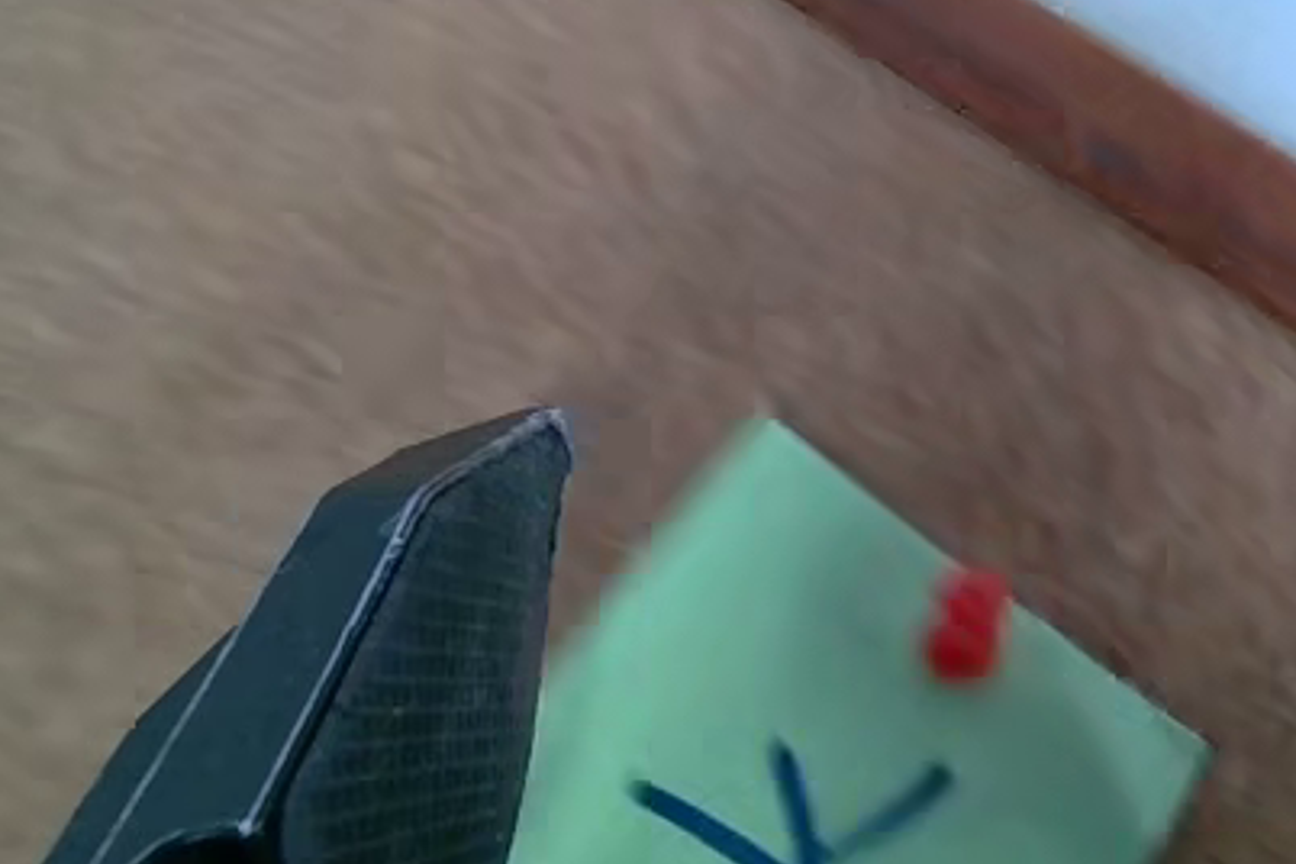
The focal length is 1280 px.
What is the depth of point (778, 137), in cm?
14.6
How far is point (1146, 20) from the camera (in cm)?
16.1
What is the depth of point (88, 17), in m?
0.152
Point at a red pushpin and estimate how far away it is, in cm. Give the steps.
Location: (962, 617)
Edge pixels: (957, 681), (978, 570)
Apparent span = sqrt((978 - 957)^2 + (681 - 570)^2) = 113 px
True span ≈ 1.1 cm
Depth = focal length * true span / apparent span = 1280 * 1.1 / 113 = 12.5 cm
